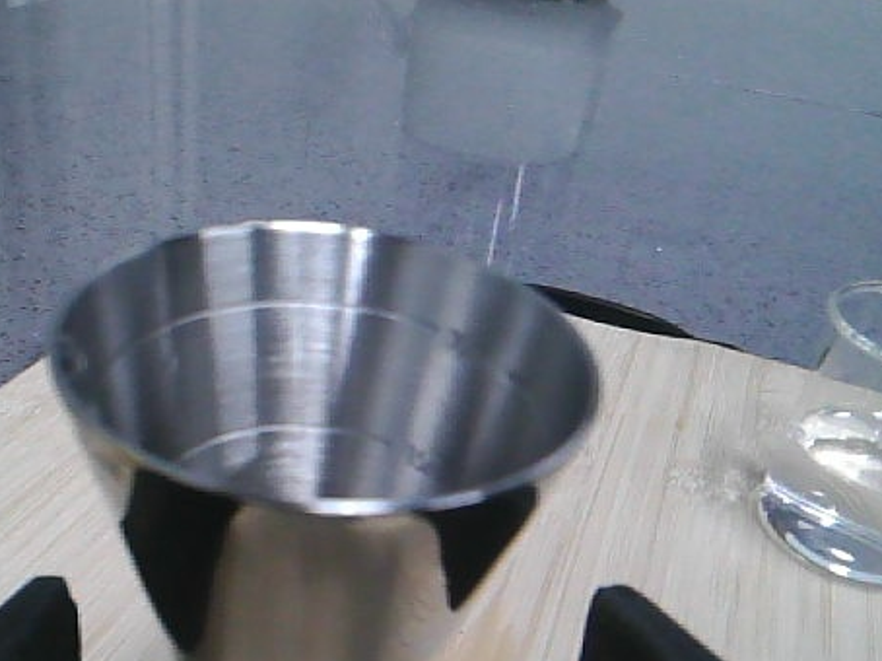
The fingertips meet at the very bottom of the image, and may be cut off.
in-plane offset from the tool axis to the jigger at <315, 397> ... 2mm left and 33mm up
